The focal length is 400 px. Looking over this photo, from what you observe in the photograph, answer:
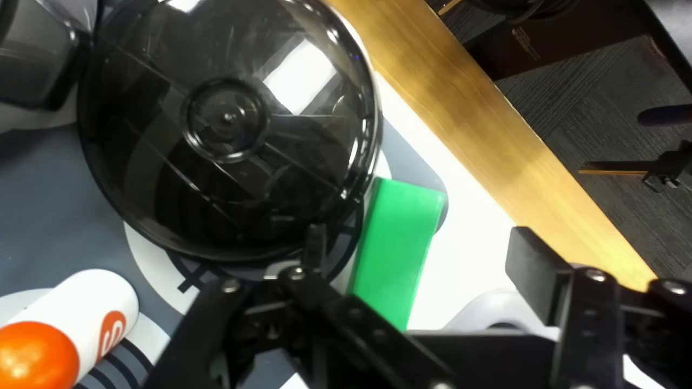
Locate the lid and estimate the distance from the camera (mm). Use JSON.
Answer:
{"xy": [232, 124], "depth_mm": 155}

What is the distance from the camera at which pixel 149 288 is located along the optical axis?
6.92 inches

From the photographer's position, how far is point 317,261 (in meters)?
0.131

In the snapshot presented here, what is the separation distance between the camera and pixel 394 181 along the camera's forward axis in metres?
0.168

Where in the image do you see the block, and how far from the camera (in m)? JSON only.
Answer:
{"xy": [403, 243], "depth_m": 0.168}

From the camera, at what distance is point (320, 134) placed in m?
0.161

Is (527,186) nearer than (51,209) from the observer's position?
No

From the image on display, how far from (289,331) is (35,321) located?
3.26 inches

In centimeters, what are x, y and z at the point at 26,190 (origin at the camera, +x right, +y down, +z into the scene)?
(-13.2, -0.2, 16.4)

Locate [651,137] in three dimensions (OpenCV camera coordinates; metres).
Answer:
(0.875, -0.169, 1.139)

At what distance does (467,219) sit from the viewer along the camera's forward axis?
18.5cm

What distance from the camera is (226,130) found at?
6.08 inches

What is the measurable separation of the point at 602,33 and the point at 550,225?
1.378 feet

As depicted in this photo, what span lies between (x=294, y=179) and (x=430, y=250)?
0.239ft

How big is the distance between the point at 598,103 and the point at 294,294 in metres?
1.263

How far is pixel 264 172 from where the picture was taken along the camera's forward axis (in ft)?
0.524

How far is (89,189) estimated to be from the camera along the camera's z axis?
6.57 inches

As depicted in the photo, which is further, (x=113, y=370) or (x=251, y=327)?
(x=113, y=370)

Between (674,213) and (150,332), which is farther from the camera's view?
(674,213)
